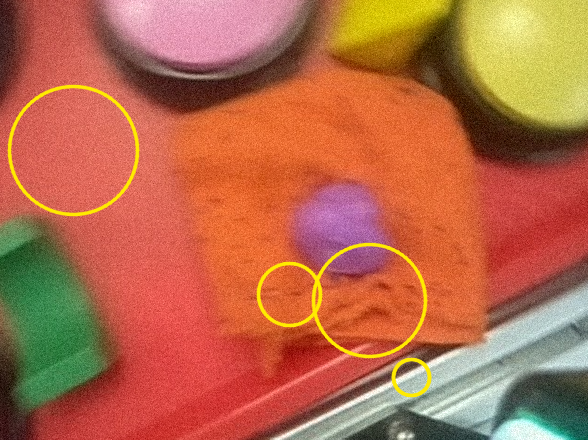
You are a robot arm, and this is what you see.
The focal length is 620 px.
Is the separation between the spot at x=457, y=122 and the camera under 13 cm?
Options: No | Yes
No
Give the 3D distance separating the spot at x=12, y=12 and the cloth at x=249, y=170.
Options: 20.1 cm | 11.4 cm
11.4 cm
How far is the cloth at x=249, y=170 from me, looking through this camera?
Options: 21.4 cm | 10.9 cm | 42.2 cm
21.4 cm
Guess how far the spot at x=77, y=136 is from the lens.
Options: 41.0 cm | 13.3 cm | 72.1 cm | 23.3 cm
23.3 cm
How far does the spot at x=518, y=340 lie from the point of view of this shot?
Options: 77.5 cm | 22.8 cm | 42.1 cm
22.8 cm
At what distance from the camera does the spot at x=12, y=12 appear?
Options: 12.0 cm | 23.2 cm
23.2 cm
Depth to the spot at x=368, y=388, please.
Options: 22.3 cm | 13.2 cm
22.3 cm
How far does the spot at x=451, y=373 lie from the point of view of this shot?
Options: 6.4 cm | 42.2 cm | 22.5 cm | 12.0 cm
22.5 cm
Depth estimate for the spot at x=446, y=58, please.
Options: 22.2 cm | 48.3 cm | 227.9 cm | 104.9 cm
22.2 cm
